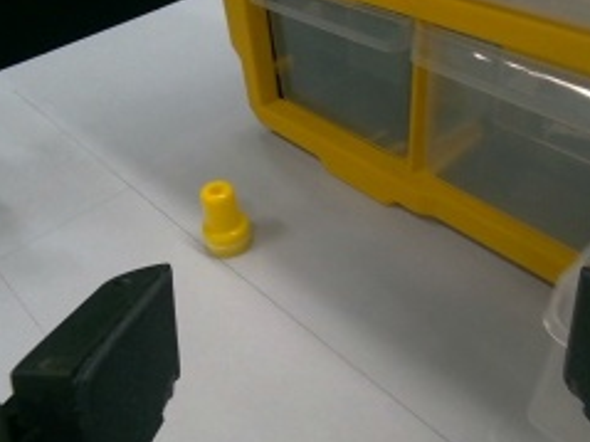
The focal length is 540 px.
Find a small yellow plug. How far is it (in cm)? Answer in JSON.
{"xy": [225, 225], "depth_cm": 28.2}
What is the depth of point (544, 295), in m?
0.261
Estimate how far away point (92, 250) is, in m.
0.307
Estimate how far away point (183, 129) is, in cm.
38.7
